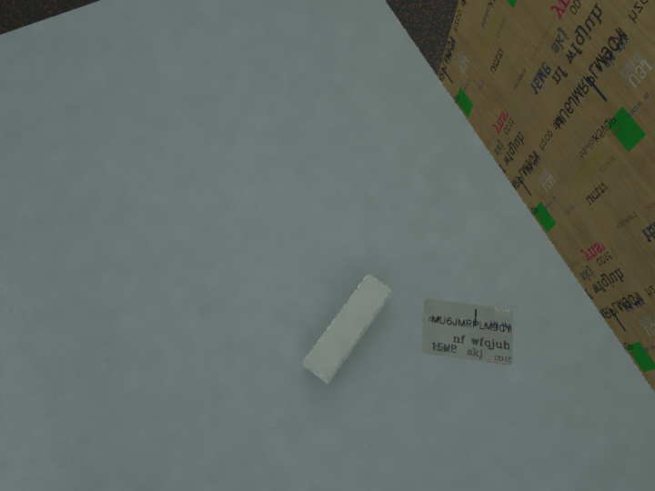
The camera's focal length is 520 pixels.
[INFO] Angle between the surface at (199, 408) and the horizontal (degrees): 0 degrees
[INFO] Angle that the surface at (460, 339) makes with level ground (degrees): 0 degrees
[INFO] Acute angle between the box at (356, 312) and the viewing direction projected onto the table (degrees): 37 degrees
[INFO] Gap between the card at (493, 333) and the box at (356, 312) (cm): 3.5 cm
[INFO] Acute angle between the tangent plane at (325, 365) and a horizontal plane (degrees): 0 degrees
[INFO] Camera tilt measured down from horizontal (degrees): 69 degrees
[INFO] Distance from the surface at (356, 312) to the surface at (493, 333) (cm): 13.7 cm
